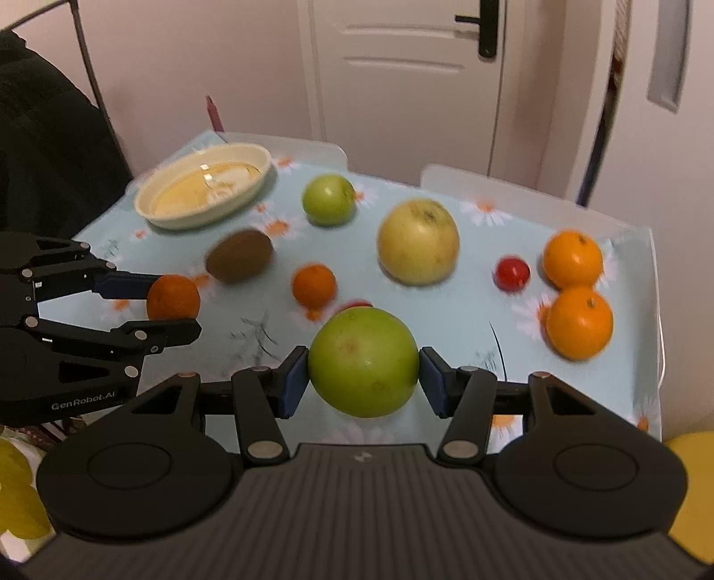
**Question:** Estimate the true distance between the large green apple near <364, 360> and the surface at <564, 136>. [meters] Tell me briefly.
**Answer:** They're about 0.577m apart.

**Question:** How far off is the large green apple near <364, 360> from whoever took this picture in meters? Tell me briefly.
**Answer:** It's roughly 0.115m from the lens.

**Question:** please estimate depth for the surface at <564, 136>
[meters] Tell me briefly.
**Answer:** Around 0.473m.

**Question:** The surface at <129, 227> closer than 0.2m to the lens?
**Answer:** No.

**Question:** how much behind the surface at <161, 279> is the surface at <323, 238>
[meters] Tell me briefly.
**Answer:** Just about 0.156m.

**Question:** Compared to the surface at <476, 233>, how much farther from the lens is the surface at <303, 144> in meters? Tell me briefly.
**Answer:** by 0.106m

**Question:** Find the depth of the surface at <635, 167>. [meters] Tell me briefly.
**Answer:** It's roughly 0.284m from the lens.

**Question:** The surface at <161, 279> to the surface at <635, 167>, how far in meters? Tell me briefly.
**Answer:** Estimated: 0.487m.

